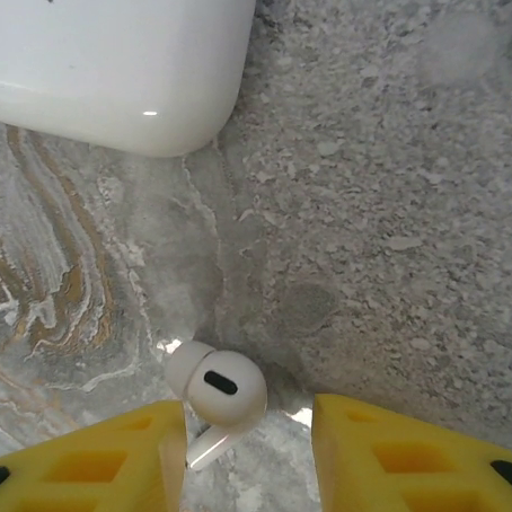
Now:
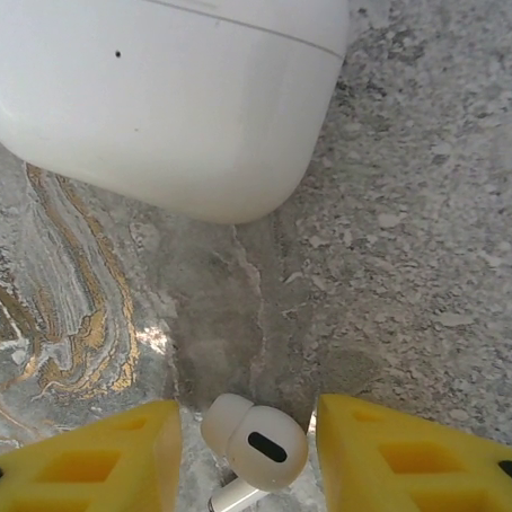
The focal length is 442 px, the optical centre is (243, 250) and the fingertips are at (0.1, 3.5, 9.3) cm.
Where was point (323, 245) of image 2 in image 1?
[269, 179]
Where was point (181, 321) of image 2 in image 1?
[148, 270]
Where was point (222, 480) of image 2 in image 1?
[199, 431]
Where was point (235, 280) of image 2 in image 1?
[192, 223]
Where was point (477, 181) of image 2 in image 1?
[407, 98]
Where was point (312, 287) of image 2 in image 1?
[264, 222]
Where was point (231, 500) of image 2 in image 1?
[205, 448]
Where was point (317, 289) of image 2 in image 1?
[269, 224]
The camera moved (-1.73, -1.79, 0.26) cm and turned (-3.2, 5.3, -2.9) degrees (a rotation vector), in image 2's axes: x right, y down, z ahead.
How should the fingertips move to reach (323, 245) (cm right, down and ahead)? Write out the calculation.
In image 1: (269, 179)
Lens distortion: small
Without the rotation = (269, 179) rotated by (3.2, -5.3, 2.9) degrees = (232, 154)
Parallax in x = 232 - 323 = -91 px
Pixels from centre = 232 - 243 = -11 px
Depth = (focal length * move right - pixels from centre * move ahead) / parallax = (442 * (-1.73) - (-11) * 0.26) / (-91) = (-764.66 - (-2.86)) / (-91) = -761.8 / (-91) = 8.4 cm
Right of the camera = (x - centre x) * depth / focal length = (323 - 243) * 8.4 / 442 = 1.5 cm
Down from the camera = (y - centre y) * depth / focal length = (245 - 250) * 8.4 / 442 = -0.1 cm
From the fingertips = (right, down, depth) - fingertips = (1.5, -0.1, 8.4) - (0.1, 3.5, 9.3) = (1.4, -3.6, -0.9) cm
If I closed now, would that point be between the fingertips? no
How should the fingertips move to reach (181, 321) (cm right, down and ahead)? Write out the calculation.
In image 1: (148, 270)
Lens distortion: small
Without the rotation = (148, 270) rotated by (3.2, -5.3, 2.9) degrees = (104, 239)
Parallax in y = 239 - 321 = -82 px
Pixels from centre = 239 - 250 = -11 px
Depth = (focal length * move down - pixels from centre * move ahead) / parallax = (442 * (-1.79) - (-11) * 0.26) / (-82) = (-791.18 - (-2.86)) / (-82) = -788.32 / (-82) = 9.6 cm
Right of the camera = (x - centre x) * depth / focal length = (181 - 243) * 9.6 / 442 = -1.3 cm
Down from the camera = (y - centre y) * depth / focal length = (321 - 250) * 9.6 / 442 = 1.5 cm
From the fingertips = (right, down, depth) - fingertips = (-1.3, 1.5, 9.6) - (0.1, 3.5, 9.3) = (-1.4, -2.0, 0.3) cm
If I closed now, would that point be between the fingertips? maybe
